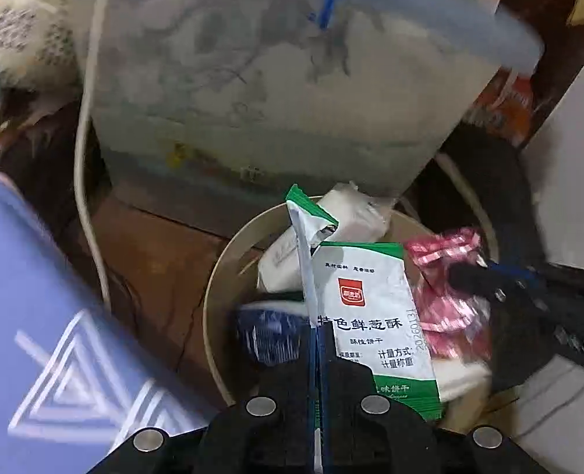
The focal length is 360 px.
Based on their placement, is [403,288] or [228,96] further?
[228,96]

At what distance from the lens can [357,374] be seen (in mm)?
92

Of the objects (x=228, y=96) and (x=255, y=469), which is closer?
(x=255, y=469)

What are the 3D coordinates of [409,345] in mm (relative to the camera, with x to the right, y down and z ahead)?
(51, 47, 144)

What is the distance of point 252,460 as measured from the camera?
0.063 metres

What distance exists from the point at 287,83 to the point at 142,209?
32.2 centimetres

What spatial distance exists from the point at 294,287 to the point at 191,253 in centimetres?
26.3

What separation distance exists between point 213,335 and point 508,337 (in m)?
0.537

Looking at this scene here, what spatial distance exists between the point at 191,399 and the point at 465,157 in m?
0.742

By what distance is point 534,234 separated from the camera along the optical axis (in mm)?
630

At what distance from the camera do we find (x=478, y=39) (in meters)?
0.211

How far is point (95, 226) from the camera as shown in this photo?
477 millimetres

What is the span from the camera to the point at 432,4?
191 millimetres

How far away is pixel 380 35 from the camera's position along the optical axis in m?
0.225

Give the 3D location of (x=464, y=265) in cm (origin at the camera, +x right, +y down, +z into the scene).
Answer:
(10.6, 1.7, 20.1)

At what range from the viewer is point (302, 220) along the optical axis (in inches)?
5.56

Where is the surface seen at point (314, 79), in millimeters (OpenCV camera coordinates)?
(17, -127, 267)

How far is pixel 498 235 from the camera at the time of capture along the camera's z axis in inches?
22.88

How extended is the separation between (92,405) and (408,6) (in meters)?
0.308

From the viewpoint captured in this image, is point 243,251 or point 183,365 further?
point 183,365

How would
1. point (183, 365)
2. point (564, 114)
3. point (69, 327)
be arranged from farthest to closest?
1. point (564, 114)
2. point (183, 365)
3. point (69, 327)

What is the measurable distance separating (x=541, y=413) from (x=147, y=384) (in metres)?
0.870

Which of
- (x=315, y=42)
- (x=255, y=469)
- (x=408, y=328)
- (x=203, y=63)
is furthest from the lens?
(x=203, y=63)
